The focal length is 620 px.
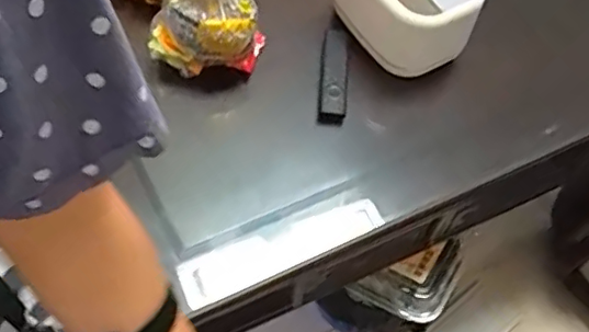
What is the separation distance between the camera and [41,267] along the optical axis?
394 millimetres

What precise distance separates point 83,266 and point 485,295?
116.8 centimetres

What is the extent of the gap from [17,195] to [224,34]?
1.959 feet

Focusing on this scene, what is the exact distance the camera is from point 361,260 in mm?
894

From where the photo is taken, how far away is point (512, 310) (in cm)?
136.9

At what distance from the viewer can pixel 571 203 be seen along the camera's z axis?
1.276 metres

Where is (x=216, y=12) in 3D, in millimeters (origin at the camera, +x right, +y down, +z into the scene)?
(-105, -203, 884)

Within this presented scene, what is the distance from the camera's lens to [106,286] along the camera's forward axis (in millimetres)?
400

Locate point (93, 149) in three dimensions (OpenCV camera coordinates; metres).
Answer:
(-0.103, -0.007, 0.324)

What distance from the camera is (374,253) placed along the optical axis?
899 mm

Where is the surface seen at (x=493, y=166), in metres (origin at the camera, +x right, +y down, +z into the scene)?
(0.298, 0.004, 0.940)

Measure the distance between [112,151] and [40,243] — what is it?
0.105 meters

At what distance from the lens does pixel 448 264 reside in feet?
3.474

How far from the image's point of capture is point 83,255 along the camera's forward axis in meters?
0.394

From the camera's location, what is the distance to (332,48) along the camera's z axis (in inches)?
38.60
